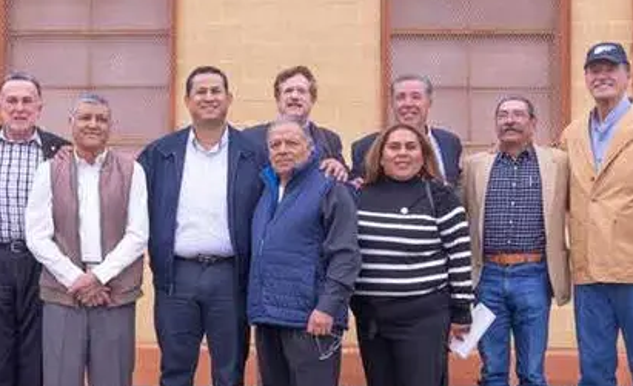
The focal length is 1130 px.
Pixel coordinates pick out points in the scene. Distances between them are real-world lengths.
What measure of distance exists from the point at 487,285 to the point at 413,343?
2.31 ft

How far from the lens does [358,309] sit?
535 centimetres

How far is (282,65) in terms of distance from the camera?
804 centimetres

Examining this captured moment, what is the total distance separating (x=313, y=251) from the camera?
508 centimetres

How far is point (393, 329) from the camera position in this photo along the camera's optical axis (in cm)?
527

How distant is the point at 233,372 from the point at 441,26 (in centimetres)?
367

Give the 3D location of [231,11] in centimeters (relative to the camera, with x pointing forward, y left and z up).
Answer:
(804, 61, 130)

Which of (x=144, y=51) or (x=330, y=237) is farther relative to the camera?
(x=144, y=51)

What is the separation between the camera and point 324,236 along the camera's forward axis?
5.09 meters

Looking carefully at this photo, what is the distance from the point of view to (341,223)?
198 inches

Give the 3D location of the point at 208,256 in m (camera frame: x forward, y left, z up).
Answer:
(5.36, 0.52, -0.30)

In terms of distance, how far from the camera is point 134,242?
5.28 m

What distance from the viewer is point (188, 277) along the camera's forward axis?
212 inches

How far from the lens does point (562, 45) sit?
8.15 meters

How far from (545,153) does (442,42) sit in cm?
250

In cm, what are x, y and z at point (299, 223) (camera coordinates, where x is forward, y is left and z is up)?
(505, 8, -14)

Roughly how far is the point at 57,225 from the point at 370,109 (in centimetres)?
332

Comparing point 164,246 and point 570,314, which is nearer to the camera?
point 164,246

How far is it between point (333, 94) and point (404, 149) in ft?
9.49

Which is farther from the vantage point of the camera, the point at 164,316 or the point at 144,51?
the point at 144,51

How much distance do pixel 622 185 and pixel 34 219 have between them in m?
2.83
